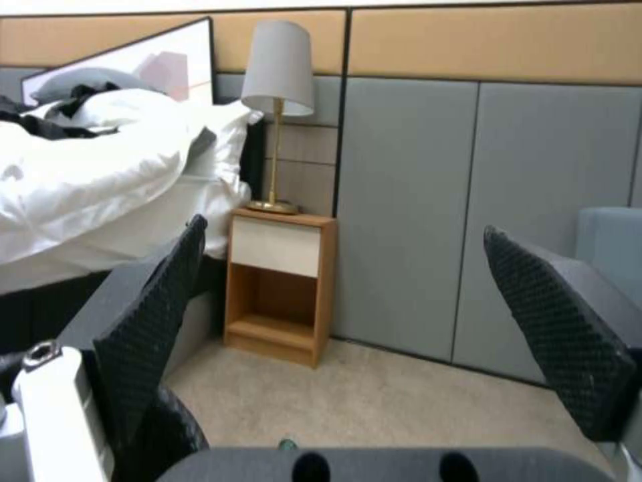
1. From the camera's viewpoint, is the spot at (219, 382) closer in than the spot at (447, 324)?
yes
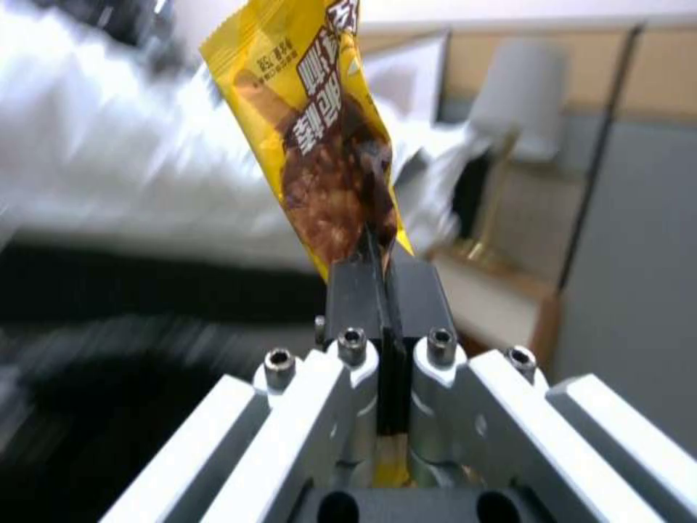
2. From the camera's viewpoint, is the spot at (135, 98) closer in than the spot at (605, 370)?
yes
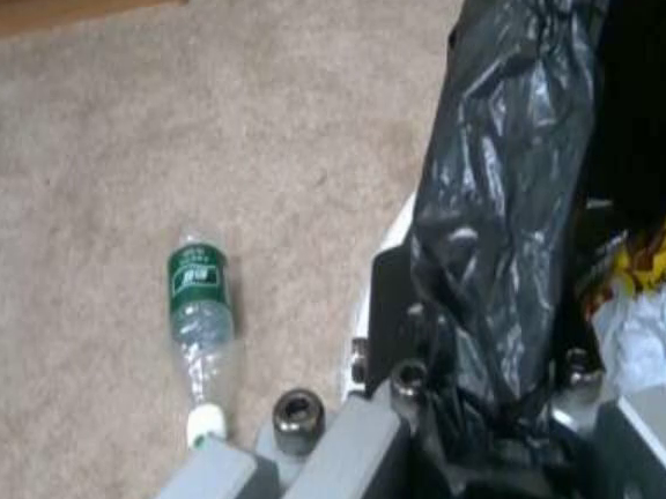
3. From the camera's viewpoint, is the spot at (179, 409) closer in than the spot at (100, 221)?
yes
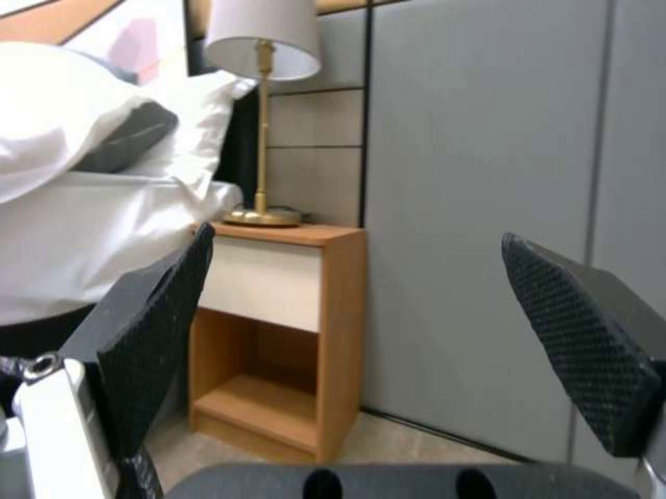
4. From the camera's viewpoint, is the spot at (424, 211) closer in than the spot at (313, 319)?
no
